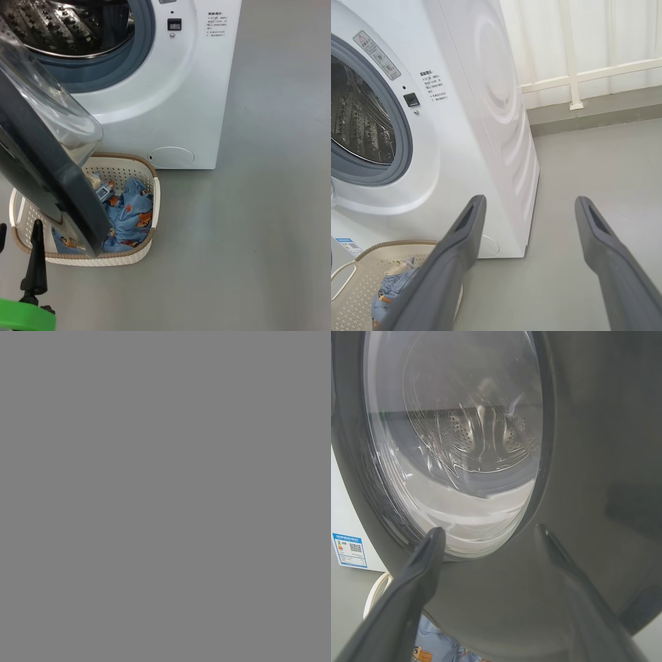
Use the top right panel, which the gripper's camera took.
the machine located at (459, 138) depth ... 40 centimeters
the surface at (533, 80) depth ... 110 centimeters
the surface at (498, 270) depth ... 58 centimeters
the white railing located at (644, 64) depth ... 91 centimeters
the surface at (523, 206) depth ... 61 centimeters
